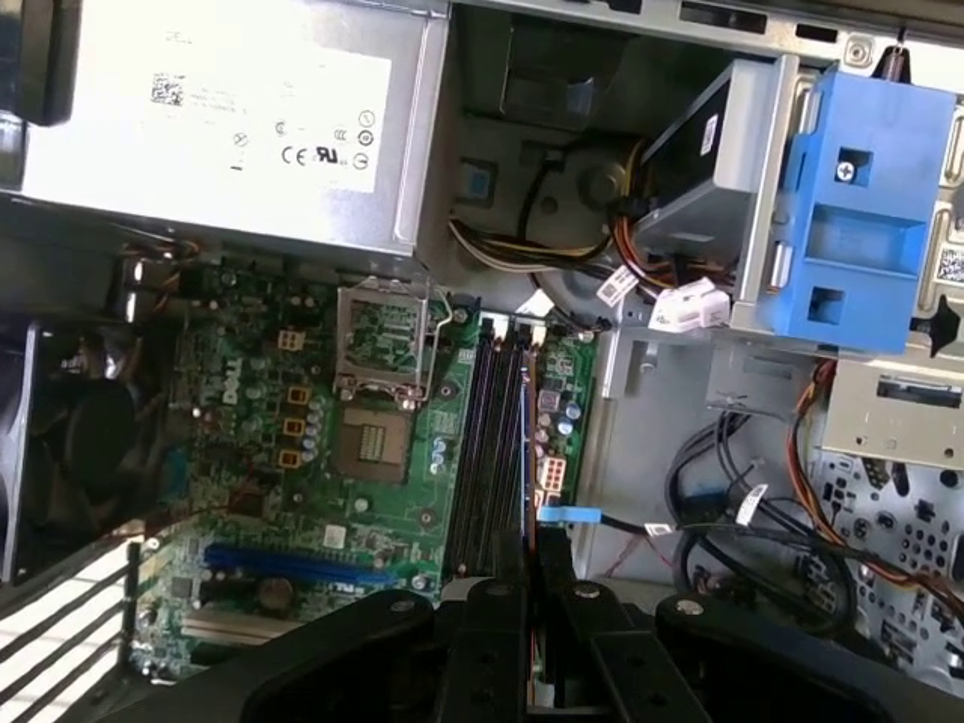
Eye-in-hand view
Query: What's the actual width across the blue drive bracket?
[a] 0.072 metres
[b] 0.045 metres
[c] 0.029 metres
Result: b
Query: What's your best estimate of how long the blue drive bracket is?
[a] 0.040 metres
[b] 0.165 metres
[c] 0.335 metres
[d] 0.082 metres
Result: d
Query: Tell me how far into the scene the blue drive bracket sits, measured from the camera.
[a] 0.182 metres
[b] 0.053 metres
[c] 0.029 metres
[d] 0.098 metres
Result: a
Query: What's the spatial distance between the processor socket @ (368, 448) and the blue drive bracket @ (857, 198)?
[a] 0.261 metres
[b] 0.465 metres
[c] 0.146 metres
Result: a
